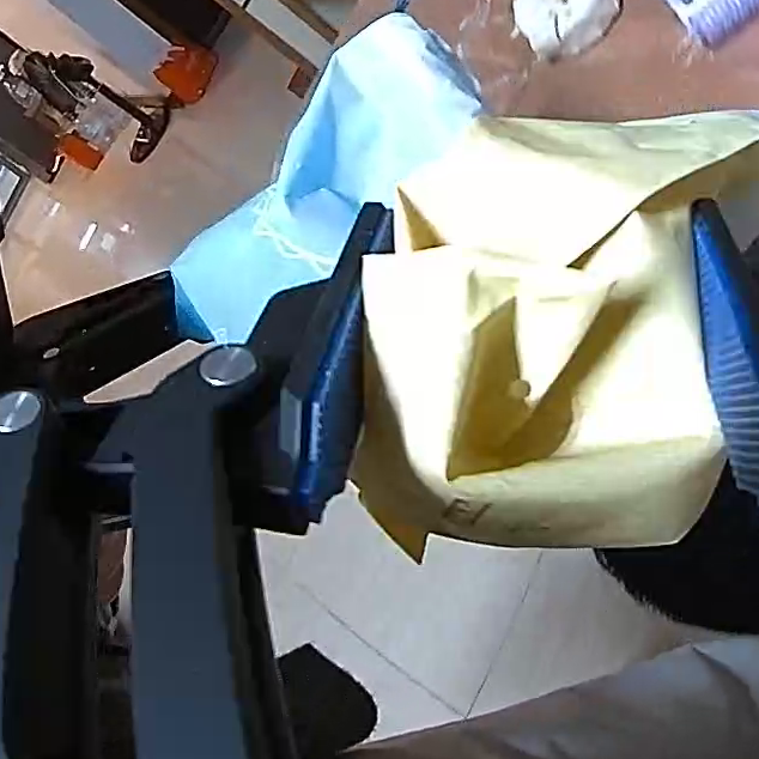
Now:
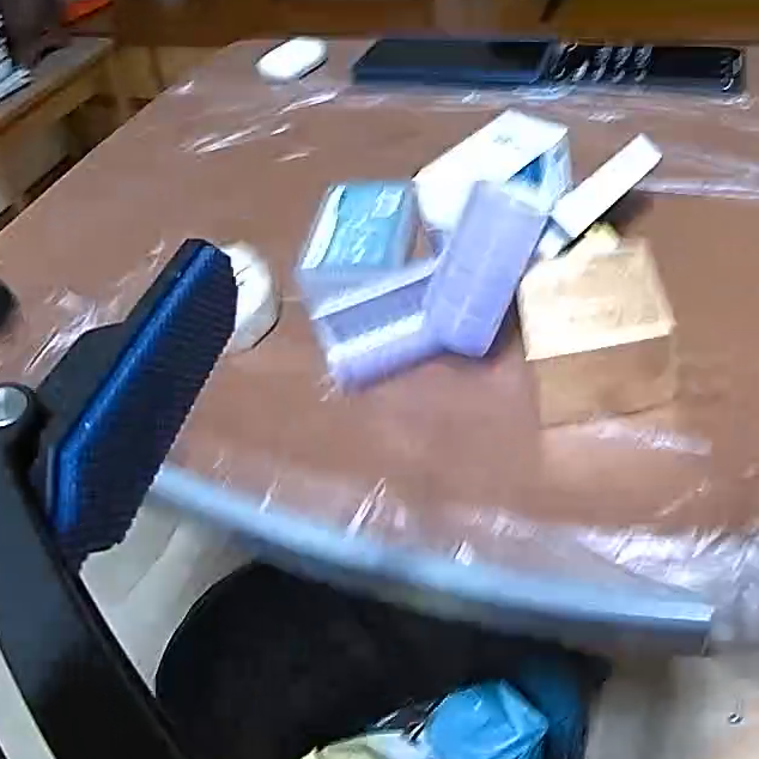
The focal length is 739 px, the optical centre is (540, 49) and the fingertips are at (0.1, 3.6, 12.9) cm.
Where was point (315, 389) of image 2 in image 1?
[676, 58]
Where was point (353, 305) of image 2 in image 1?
out of view
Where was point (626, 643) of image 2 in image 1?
out of view
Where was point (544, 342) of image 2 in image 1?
out of view
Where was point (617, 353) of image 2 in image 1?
out of view
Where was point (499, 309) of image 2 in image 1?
out of view
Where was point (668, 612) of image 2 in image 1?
out of view
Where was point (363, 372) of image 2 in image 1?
[718, 25]
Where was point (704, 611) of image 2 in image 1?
out of view
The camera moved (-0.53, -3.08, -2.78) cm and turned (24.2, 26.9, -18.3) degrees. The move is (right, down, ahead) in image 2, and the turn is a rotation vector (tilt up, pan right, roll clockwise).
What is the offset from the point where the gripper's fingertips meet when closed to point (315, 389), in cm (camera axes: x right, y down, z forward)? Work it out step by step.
Match in image 1: (676, 58)
Lens distortion: too large to triangulate
Depth by eye ≈ 30.8 cm
Right of the camera ≈ -10.5 cm
Down from the camera ≈ 15.9 cm
Offset = (right, down, depth) - fingertips = (-10.5, 15.9, 30.8) - (0.1, 3.6, 12.9) = (-10.6, 12.3, 17.9) cm
Between the fingers? no
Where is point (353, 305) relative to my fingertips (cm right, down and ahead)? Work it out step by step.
Match in image 1: out of view, so can't triangulate
Depth by eye ≈ 31.2 cm
Right of the camera ≈ -8.4 cm
Down from the camera ≈ 11.6 cm
Offset = (right, down, depth) - fingertips = (-8.4, 11.6, 31.2) - (0.1, 3.6, 12.9) = (-8.5, 8.0, 18.3) cm
Between the fingers? no
